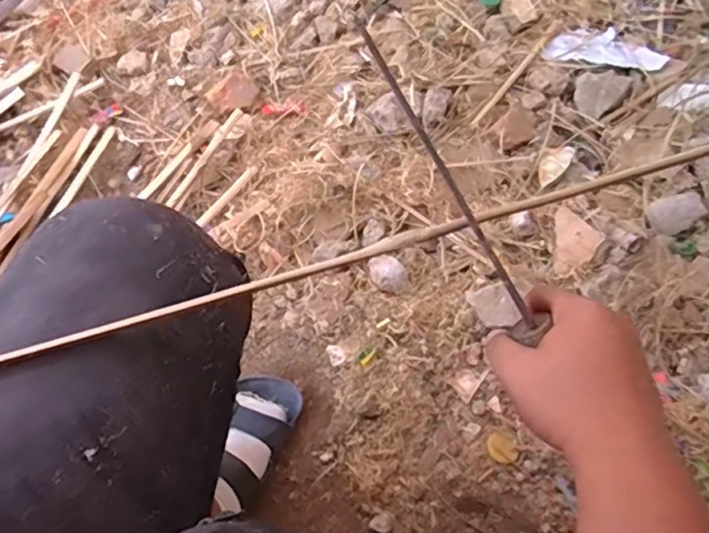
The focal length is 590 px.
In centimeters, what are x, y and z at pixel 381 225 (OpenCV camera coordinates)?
(3.7, -5.7, 81.5)

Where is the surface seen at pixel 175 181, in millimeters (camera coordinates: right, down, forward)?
(-264, -125, 868)

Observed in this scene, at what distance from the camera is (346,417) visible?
0.749m

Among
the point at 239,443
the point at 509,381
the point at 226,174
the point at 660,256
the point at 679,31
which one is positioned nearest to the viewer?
the point at 509,381

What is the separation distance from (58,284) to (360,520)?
48.4cm

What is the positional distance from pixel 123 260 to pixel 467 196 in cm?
56.7

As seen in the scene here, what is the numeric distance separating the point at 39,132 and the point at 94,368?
702 mm

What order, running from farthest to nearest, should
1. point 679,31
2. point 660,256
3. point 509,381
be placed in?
point 679,31 > point 660,256 > point 509,381

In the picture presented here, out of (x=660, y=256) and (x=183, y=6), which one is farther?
(x=183, y=6)

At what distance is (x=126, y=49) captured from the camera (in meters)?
1.009

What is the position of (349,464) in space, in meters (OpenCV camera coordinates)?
(-0.006, 0.245, 0.732)

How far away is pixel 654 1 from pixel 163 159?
0.861 m

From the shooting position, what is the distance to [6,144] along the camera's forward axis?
926 millimetres

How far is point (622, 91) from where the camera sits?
0.895 meters

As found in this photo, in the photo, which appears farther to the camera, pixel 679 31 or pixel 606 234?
pixel 679 31

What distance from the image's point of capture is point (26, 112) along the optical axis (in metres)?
0.935

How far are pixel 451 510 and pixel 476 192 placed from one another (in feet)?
1.410

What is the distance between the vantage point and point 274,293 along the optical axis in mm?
810

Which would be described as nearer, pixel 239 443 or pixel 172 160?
pixel 239 443

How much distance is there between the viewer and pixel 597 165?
870 mm

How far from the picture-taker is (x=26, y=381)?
34.9 centimetres

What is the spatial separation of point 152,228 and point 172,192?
482 mm

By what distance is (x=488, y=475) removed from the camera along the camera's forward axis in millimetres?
719
